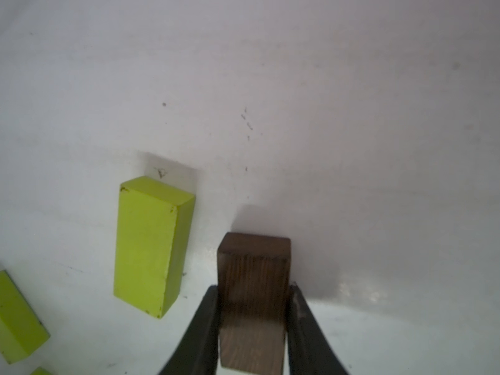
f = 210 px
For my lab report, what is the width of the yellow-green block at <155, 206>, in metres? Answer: Close to 0.032 metres.
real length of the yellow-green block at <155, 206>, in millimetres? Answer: close to 62 millimetres
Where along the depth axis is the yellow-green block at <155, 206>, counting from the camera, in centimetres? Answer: Somewhere near 8.9 centimetres.
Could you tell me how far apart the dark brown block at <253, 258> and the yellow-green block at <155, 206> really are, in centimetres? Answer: They're about 4.6 centimetres apart.
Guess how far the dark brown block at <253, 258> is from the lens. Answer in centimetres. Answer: Its depth is about 8.1 centimetres.
